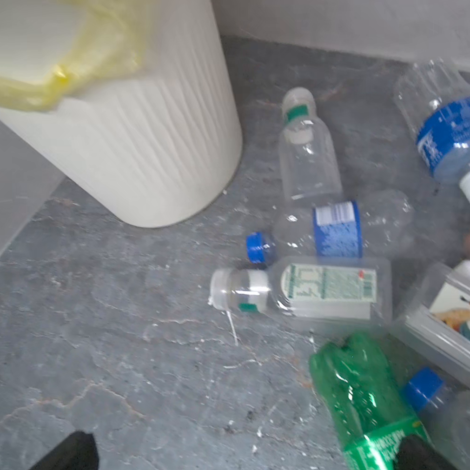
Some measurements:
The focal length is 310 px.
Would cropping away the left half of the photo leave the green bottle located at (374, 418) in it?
yes
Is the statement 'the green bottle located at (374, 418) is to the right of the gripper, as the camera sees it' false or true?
true
